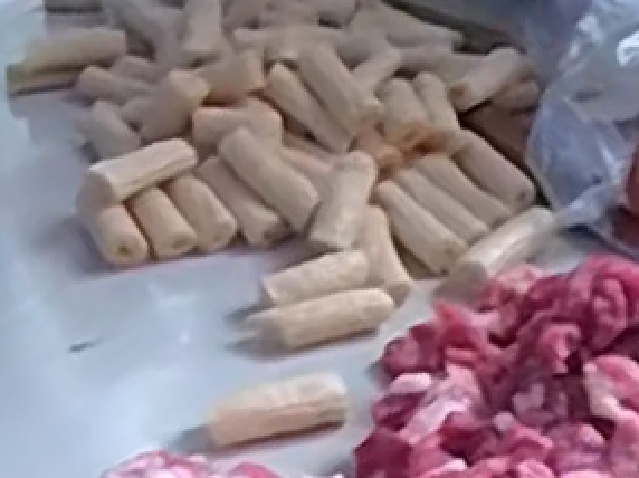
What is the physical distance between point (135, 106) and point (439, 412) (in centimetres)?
32.5

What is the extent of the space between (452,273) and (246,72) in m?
0.17

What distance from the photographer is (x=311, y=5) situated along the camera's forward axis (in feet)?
2.73

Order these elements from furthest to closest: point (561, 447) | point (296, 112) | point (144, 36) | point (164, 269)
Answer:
1. point (144, 36)
2. point (296, 112)
3. point (164, 269)
4. point (561, 447)

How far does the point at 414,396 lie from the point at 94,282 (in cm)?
19.4

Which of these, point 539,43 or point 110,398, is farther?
point 539,43

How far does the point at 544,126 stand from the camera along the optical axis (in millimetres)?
676

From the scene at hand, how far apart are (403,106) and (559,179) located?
0.10m

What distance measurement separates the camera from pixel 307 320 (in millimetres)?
582

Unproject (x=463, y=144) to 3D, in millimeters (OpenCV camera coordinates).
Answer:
(79, -52, 714)

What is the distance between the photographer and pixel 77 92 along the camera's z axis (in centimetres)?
77.0

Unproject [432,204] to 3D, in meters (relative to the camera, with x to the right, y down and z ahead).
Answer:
(0.057, -0.017, 0.661)

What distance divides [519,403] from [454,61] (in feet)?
1.06

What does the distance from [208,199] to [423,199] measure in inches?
4.32

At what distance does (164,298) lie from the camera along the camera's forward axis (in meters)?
0.64

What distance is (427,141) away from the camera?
0.70 meters

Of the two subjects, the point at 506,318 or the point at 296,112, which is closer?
the point at 506,318

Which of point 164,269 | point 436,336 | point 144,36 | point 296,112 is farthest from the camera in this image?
point 144,36

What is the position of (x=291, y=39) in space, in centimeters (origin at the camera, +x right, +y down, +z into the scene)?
(-1.6, -11.1, 72.0)

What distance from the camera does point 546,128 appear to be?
0.68m

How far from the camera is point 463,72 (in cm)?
75.9

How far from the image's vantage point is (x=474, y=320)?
0.55 meters
